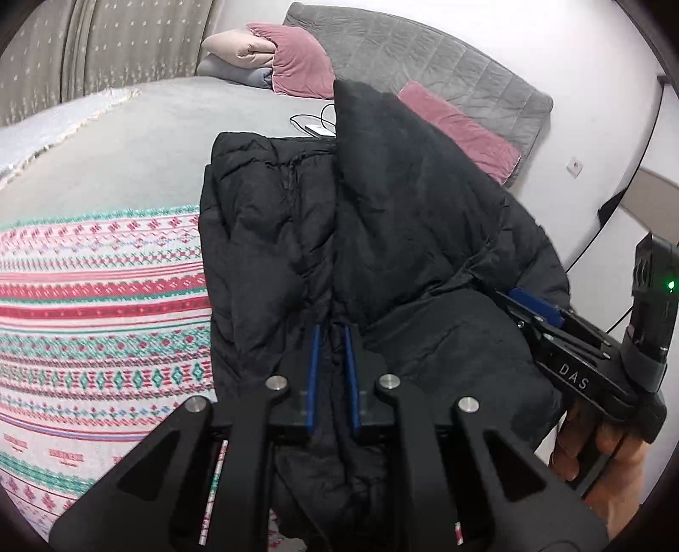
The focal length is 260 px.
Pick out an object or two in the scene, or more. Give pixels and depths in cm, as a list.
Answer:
- large black puffer jacket (382, 237): 15.3 cm
- grey sheet (140, 140): 41.2 cm

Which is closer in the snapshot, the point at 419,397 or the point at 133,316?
the point at 419,397

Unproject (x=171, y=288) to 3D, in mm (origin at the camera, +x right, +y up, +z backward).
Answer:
(-134, -16, -195)

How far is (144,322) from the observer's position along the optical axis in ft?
0.536

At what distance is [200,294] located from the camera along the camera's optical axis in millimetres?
202

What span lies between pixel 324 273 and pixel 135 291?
0.532ft

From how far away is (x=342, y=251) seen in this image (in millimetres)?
157

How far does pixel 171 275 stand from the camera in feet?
0.665

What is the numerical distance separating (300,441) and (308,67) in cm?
148.0

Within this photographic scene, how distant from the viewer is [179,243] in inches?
9.13

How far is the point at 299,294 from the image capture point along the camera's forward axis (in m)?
0.148

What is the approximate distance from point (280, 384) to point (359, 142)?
0.457 ft

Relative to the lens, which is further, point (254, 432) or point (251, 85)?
point (251, 85)

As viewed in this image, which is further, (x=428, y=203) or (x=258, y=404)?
(x=428, y=203)

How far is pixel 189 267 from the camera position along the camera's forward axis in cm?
21.6

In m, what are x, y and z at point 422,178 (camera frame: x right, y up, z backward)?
(0.062, 0.061, -0.159)

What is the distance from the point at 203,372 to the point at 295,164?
157mm

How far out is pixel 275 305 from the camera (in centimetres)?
13.9
